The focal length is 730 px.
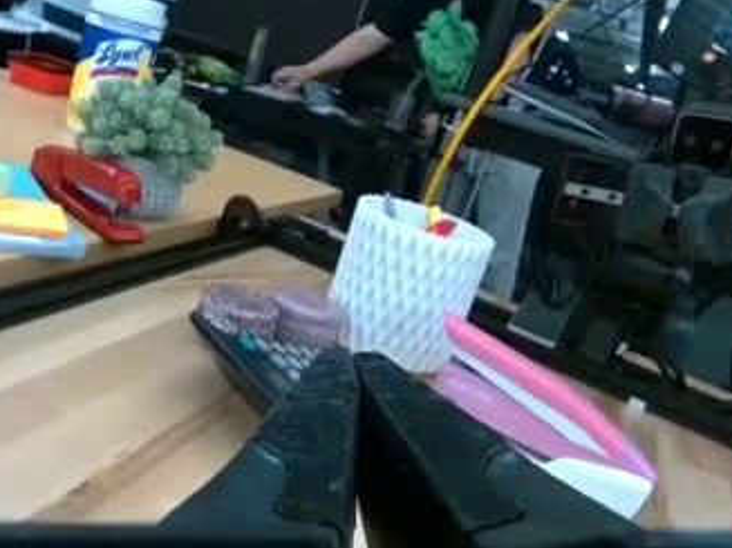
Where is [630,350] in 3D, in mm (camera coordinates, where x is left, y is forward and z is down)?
(-261, 767, 76)

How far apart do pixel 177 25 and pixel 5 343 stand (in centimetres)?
287.5

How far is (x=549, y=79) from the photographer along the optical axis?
3.692 ft

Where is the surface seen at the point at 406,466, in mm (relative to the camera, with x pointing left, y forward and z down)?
(-4, 76, 20)

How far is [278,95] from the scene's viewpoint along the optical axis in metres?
2.295

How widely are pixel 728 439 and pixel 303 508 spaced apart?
0.726 meters

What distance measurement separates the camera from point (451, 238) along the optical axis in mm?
621

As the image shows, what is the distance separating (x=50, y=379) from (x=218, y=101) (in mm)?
1903

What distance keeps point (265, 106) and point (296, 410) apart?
2216 mm

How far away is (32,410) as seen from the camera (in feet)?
1.300

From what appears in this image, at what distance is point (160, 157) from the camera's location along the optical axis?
0.701 meters

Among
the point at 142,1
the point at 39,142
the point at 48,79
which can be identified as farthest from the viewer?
the point at 48,79

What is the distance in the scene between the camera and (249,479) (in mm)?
65

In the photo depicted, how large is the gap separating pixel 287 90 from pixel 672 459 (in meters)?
2.038

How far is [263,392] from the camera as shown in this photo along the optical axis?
1.401ft

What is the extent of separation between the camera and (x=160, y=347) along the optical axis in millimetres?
514

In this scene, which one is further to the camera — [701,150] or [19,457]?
[701,150]

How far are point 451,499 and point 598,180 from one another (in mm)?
573

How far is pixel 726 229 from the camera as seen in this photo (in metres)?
0.544

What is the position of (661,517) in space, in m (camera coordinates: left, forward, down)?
(-0.199, 0.527, 0.167)

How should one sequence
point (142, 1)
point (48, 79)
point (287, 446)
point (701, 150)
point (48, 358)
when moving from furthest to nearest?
point (48, 79), point (142, 1), point (701, 150), point (48, 358), point (287, 446)

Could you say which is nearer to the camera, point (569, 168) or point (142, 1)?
point (569, 168)
